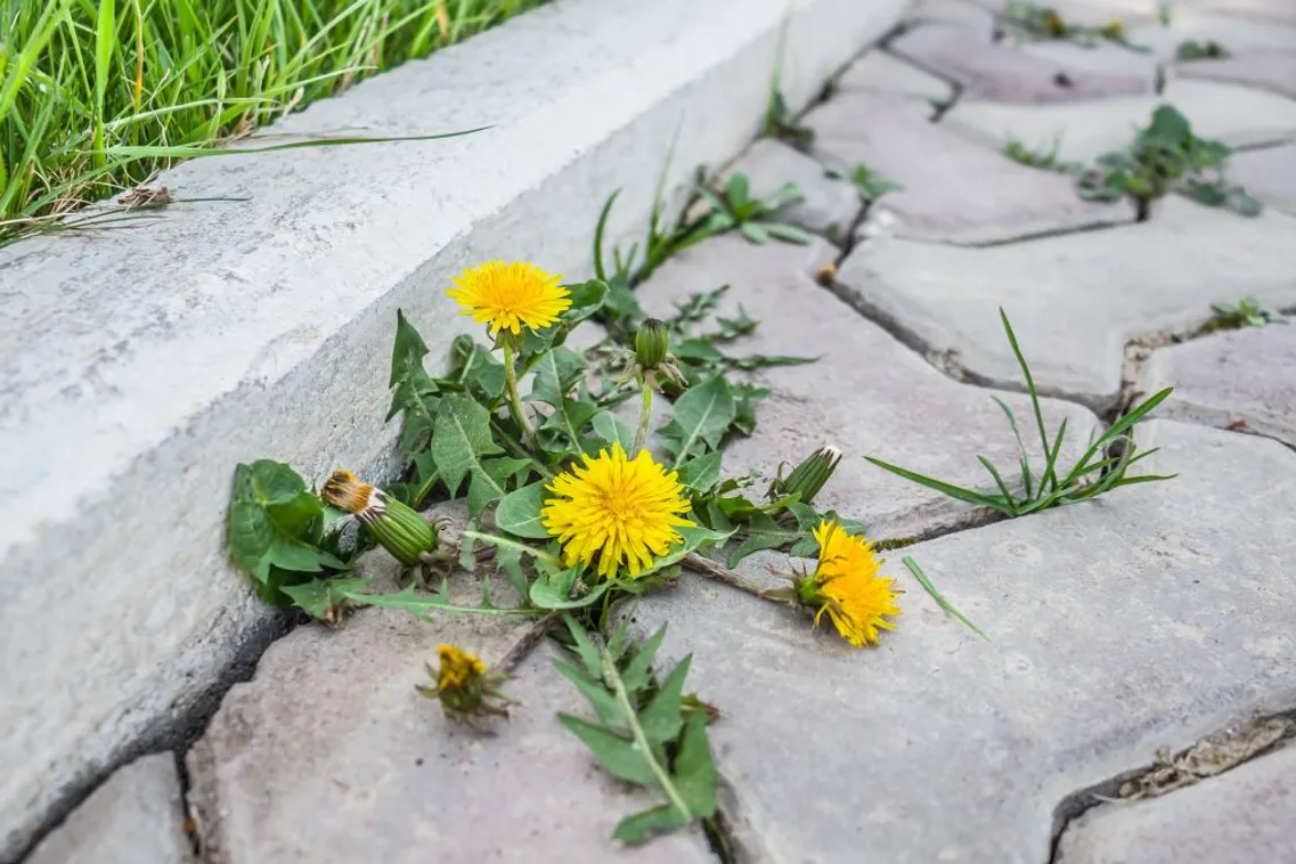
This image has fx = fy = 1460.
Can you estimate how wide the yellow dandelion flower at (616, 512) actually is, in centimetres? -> 4.2
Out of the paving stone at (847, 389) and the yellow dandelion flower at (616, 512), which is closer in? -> yellow dandelion flower
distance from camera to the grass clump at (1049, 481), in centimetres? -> 53.5
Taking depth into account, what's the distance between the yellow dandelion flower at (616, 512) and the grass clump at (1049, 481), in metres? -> 0.173
